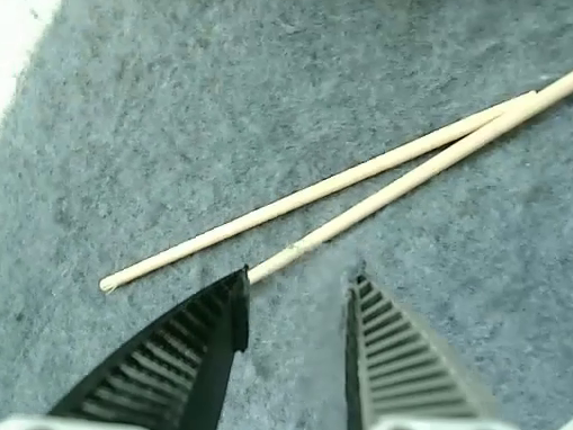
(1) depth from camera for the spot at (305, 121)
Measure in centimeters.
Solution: That's 19.5 centimeters.
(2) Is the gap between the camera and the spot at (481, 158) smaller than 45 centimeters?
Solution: Yes.
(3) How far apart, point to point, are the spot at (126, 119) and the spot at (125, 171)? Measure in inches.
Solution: Around 0.9 inches.
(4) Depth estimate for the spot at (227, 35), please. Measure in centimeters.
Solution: Estimated at 19.5 centimeters.
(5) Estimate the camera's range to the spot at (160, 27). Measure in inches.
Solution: About 8.0 inches.
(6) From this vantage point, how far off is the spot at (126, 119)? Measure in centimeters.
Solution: The camera is 21.7 centimeters from the spot at (126, 119).
